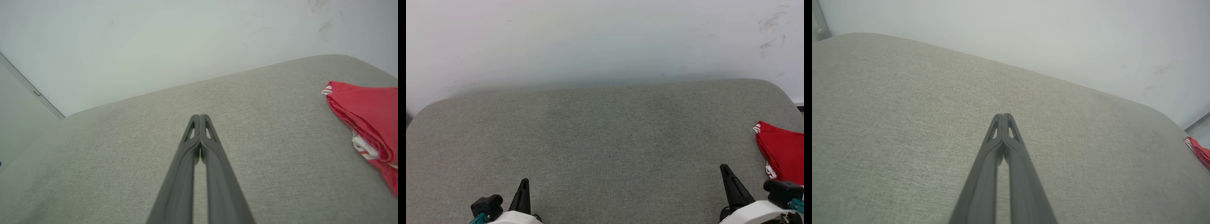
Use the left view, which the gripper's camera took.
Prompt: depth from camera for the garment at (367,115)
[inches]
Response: 7.3 inches.

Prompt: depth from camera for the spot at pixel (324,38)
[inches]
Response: 21.0 inches.

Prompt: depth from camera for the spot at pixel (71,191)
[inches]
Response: 10.7 inches.

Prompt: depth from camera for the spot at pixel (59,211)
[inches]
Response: 9.9 inches.

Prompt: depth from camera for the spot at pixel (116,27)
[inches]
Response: 23.2 inches.

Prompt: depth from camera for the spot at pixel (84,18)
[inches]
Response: 22.9 inches.

